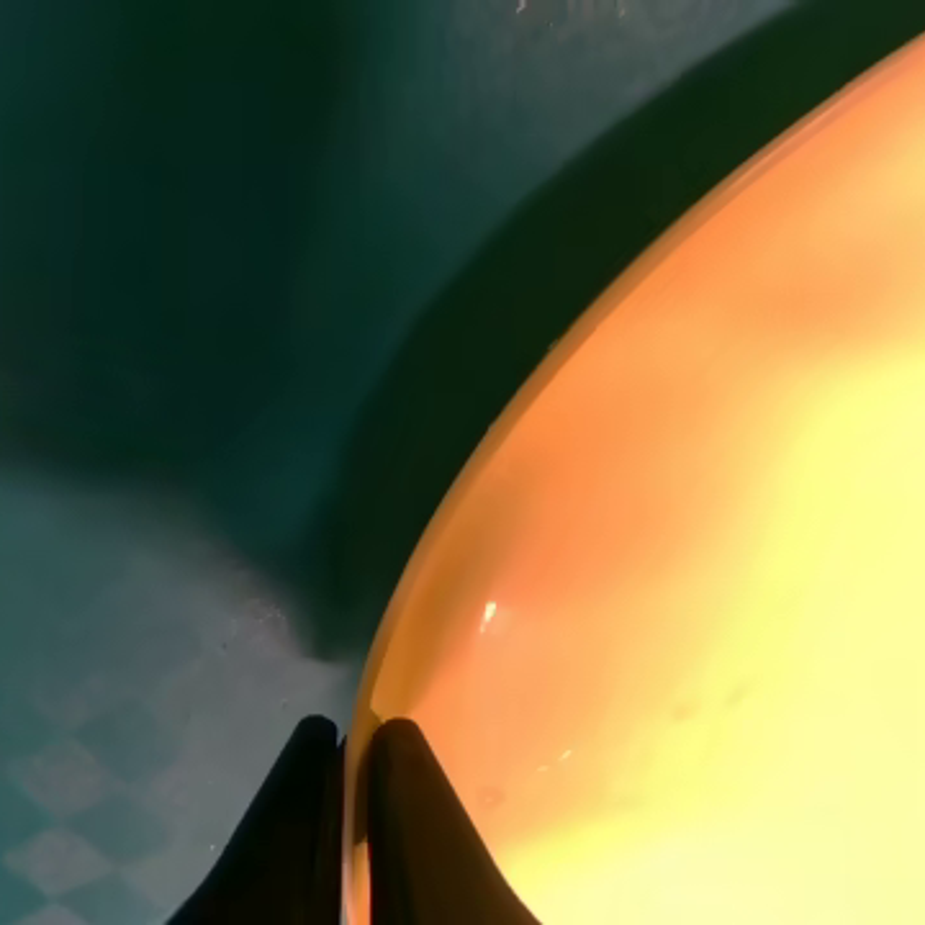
Operator: the plate at [815, 515] relative to the jaws, all three axes please
Robot: right by 6.2 cm, then up by 1.7 cm, then forward by 2.6 cm
